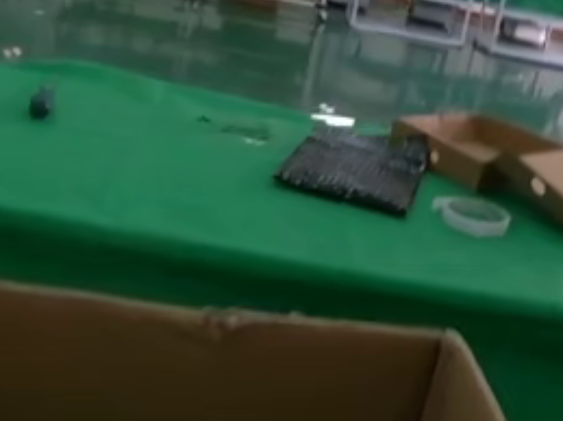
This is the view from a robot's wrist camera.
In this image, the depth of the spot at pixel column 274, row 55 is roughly 563.3 cm.
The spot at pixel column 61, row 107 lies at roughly 119.0 cm from the camera.
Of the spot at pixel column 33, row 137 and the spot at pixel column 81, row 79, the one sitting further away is the spot at pixel column 81, row 79.
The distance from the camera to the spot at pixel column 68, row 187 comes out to 94.5 cm.
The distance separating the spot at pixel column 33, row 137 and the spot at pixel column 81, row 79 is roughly 30.4 cm.
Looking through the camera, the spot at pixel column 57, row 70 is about 135.7 cm away.
